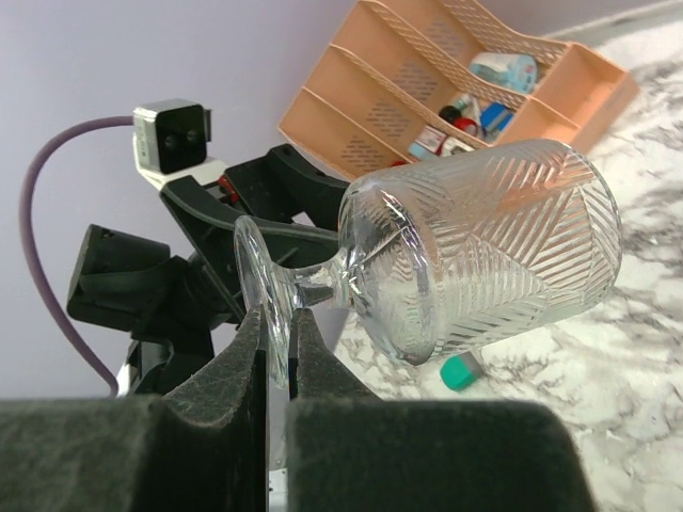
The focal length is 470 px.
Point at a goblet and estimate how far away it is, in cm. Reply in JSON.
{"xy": [478, 256], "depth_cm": 13.4}
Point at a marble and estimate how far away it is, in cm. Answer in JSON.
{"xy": [638, 368], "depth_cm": 49.2}
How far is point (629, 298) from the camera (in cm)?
52.4
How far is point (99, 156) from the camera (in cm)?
68.0
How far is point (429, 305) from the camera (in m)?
0.133
